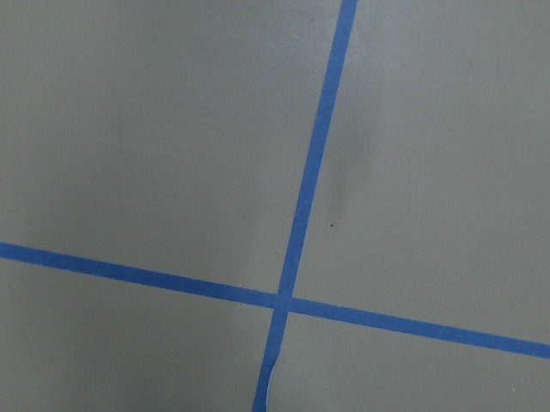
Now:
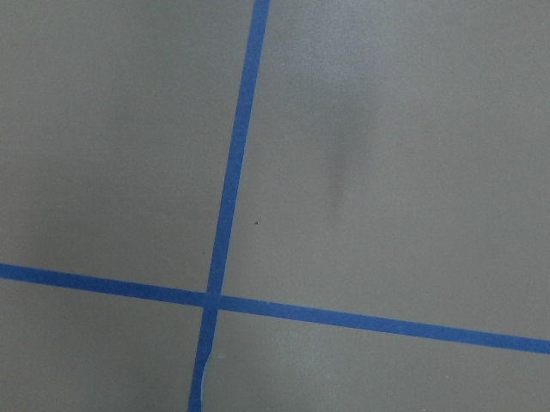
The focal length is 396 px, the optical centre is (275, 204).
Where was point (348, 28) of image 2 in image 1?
[434, 33]
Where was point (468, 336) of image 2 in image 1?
[535, 348]
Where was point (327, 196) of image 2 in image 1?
[404, 201]
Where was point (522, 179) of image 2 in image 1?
out of view
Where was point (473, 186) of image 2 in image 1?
[548, 198]
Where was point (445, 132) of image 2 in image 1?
[524, 142]
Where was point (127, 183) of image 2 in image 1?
[204, 179]
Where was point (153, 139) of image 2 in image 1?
[232, 135]
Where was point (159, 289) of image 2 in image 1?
[230, 289]
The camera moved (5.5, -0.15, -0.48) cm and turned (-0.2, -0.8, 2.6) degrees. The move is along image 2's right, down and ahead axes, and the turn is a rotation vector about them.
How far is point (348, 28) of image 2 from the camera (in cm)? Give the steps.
Match in image 1: (434, 33)
Lens distortion: small
Corrected for the turn = (434, 33) rotated by (0.2, 0.8, -2.6) degrees = (433, 23)
Parallax in x = 433 − 348 = 85 px
Pixels from centre = 433 − 275 = 158 px
Depth = (focal length × move right − pixels from centre × move ahead) / parallax = (396 × 5.5 − 158 × (-0.48)) / 85 = (2178 − (-75.84)) / 85 = 2253.84 / 85 = 26.5 cm
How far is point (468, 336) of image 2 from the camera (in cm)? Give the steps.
Match in image 1: (535, 348)
Lens distortion: small
Corrected for the turn = (535, 348) rotated by (0.2, 0.8, -2.6) degrees = (549, 336)
Parallax in x = 549 − 468 = 81 px
Pixels from centre = 549 − 275 = 274 px
Depth = (focal length × move right − pixels from centre × move ahead) / parallax = (396 × 5.5 − 274 × (-0.48)) / 81 = (2178 − (-131.52)) / 81 = 2309.52 / 81 = 28.5 cm
